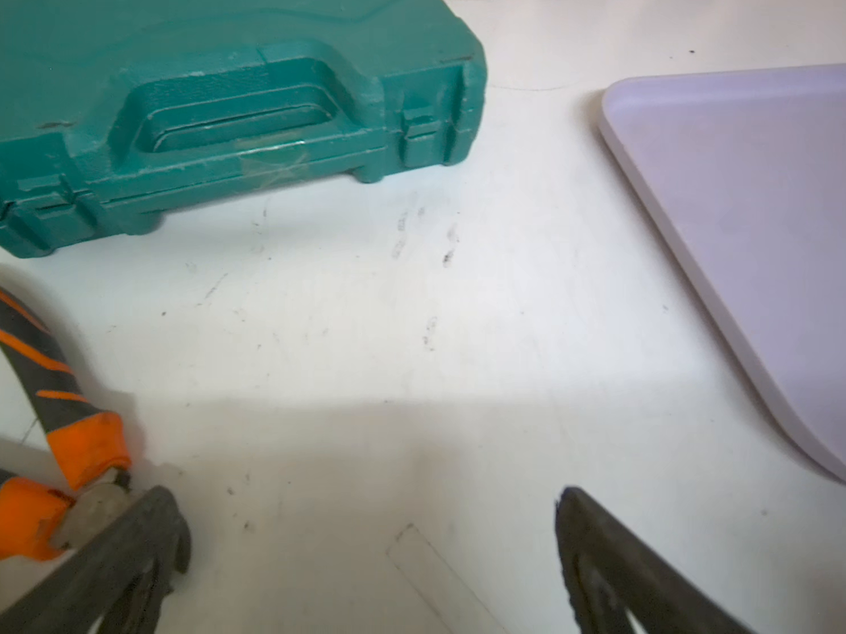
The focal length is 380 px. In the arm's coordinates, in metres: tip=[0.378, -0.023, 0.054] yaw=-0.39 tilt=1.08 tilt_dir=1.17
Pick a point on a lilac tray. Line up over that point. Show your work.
Lilac tray: at (768, 161)
Where the gripper would land: (365, 525)
Offset right in the image: about 0.227 m
Offset up in the image: about 0.167 m
Image right, in the arm's axes = (cos(yaw), sin(yaw)) = (cos(-0.39), sin(-0.39)) = (0.925, -0.380)
Image up, in the arm's axes = (-sin(yaw), cos(yaw)) = (0.380, 0.925)
Move = offset right * image right + offset up * image up = 0.227 * (0.925, -0.380) + 0.167 * (0.380, 0.925) = (0.273, 0.068) m
Target = tip + move = (0.378, -0.023) + (0.273, 0.068) = (0.651, 0.045) m
Distance to move = sqrt(0.273^2 + 0.068^2) = 0.281 m
Lined up before moving (within 0.02 m)? 0.281 >= 0.02, so no
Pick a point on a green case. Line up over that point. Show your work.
Green case: at (150, 83)
Where the gripper would land: (365, 525)
Offset right in the image: about -0.097 m
Offset up in the image: about 0.154 m
Image right, in the arm's axes = (cos(yaw), sin(yaw)) = (cos(-0.39), sin(-0.39)) = (0.925, -0.380)
Image up, in the arm's axes = (-sin(yaw), cos(yaw)) = (0.380, 0.925)
Move = offset right * image right + offset up * image up = -0.097 * (0.925, -0.380) + 0.154 * (0.380, 0.925) = (-0.031, 0.179) m
Target = tip + move = (0.378, -0.023) + (-0.031, 0.179) = (0.347, 0.156) m
Distance to move = sqrt((-0.031)^2 + 0.179^2) = 0.182 m
Lined up before moving (within 0.02 m)? 0.182 >= 0.02, so no
